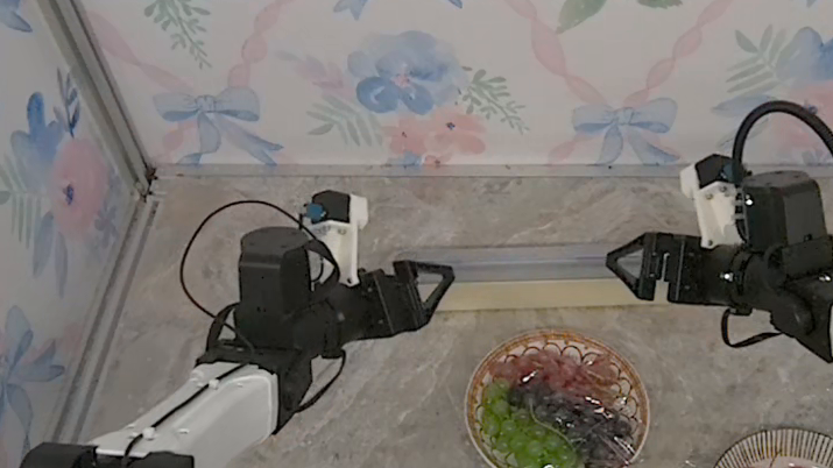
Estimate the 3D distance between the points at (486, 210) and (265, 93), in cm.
33.7
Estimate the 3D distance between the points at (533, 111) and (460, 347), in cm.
35.4
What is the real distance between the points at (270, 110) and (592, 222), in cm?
46.8
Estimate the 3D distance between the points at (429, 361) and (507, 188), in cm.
30.1
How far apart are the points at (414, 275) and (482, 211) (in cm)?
39.1
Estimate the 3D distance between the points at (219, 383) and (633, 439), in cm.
48.1
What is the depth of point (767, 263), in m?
0.78
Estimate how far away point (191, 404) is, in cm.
58.7
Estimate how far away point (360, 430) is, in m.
0.98
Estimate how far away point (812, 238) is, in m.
0.74
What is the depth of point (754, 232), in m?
0.76
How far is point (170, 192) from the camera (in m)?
1.23
